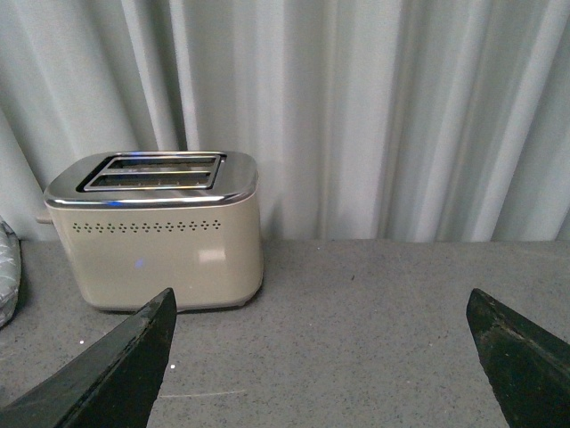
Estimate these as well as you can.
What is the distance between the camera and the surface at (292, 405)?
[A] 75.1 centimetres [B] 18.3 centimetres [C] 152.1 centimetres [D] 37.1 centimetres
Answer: [D]
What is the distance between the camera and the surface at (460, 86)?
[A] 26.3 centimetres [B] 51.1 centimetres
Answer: [B]
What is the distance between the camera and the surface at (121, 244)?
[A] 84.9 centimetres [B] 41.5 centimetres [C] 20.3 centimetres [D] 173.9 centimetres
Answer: [B]
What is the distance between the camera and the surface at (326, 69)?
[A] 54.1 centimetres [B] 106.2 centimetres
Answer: [A]
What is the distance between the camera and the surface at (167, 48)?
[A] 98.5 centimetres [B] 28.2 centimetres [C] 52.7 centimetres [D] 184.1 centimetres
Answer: [C]
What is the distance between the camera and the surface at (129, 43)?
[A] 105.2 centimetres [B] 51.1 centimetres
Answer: [B]
